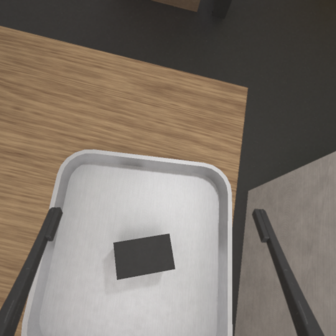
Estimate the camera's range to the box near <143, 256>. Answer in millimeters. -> Maybe 305 millimeters.
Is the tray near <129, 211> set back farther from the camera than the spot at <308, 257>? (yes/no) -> No
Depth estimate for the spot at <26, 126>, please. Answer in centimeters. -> Close to 43.0 centimeters.
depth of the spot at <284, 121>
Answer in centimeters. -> 142.5 centimeters or so.
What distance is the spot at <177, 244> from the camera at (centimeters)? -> Roughly 40.1 centimeters from the viewpoint.
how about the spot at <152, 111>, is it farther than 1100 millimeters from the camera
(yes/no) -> No
